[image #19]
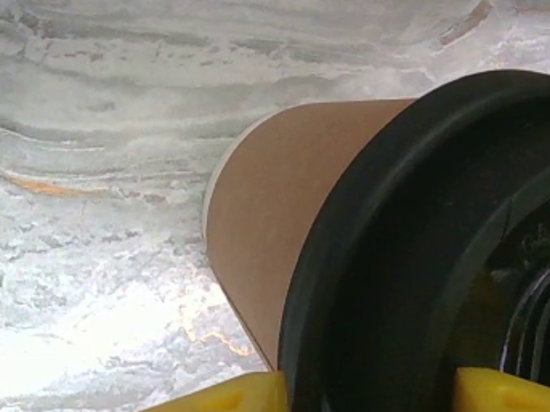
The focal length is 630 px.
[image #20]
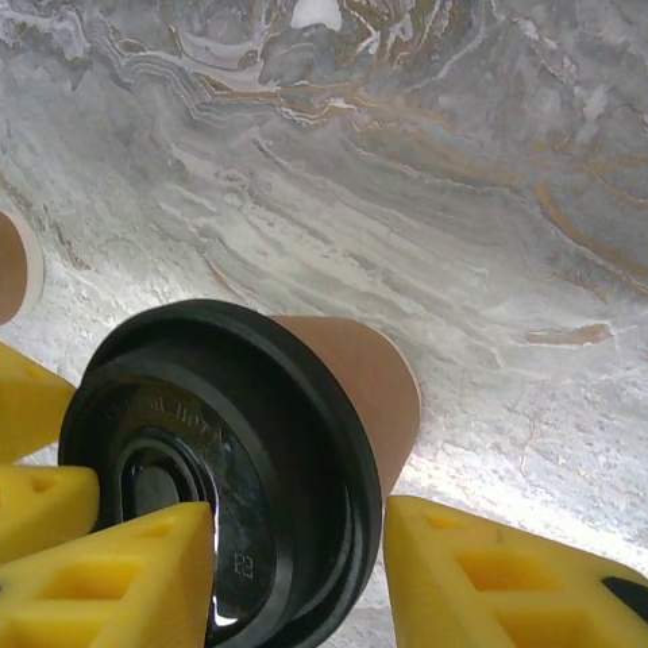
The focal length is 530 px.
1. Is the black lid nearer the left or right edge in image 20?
left
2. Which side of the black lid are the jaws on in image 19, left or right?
left
